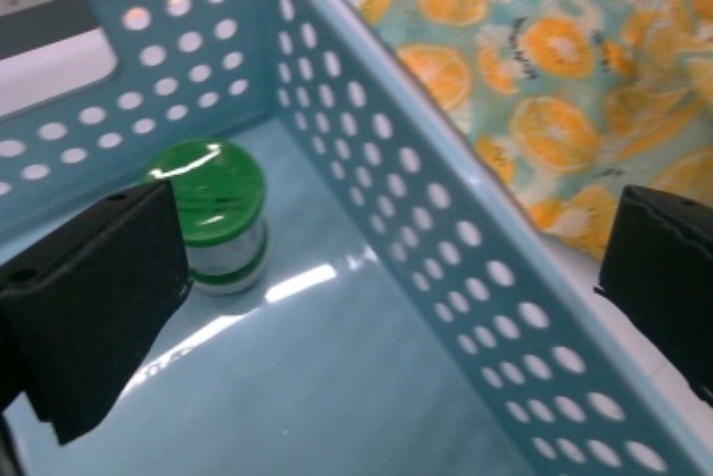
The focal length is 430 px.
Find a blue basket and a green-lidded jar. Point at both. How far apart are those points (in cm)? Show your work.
Blue basket: at (407, 242), depth ~ 16.5 cm
Green-lidded jar: at (214, 173), depth ~ 14.0 cm
Offset across the image ~ 6.9 cm
Depth offset = 16.5 - 14.0 = 2.5 cm
Total distance = sqrt(offset across the image**2 + depth offset**2) = sqrt(6.9**2 + 2.5**2) = 7.3 cm
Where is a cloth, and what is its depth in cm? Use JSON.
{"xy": [605, 94], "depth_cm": 25.3}
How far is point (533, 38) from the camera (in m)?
0.262
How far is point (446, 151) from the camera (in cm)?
12.4
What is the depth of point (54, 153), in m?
0.166
